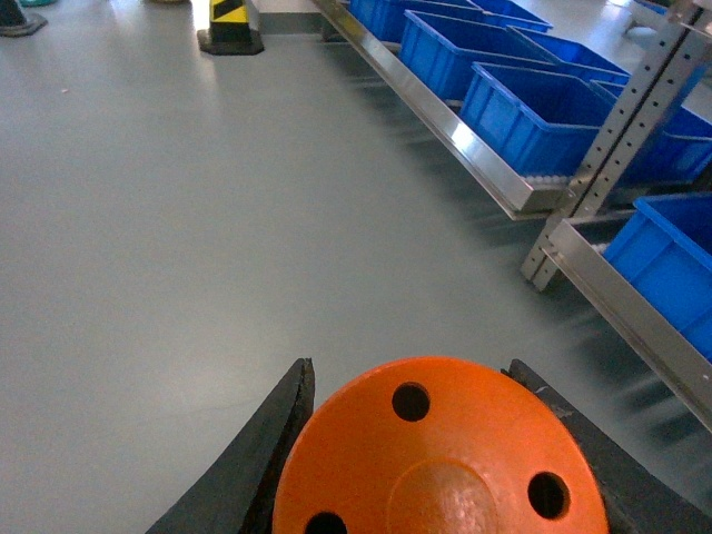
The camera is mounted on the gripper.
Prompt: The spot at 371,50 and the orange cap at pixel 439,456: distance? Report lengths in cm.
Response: ~200.5 centimetres

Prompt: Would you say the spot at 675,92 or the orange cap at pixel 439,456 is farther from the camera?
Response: The spot at 675,92, I'd say.

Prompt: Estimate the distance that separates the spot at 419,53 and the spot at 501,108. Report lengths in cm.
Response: Around 48.8 centimetres, point to point.

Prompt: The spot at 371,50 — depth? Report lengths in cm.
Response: Estimated at 182.6 centimetres.

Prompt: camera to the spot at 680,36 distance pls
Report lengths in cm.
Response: That's 90.3 centimetres.

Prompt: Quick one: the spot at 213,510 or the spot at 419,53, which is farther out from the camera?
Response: I think the spot at 419,53.

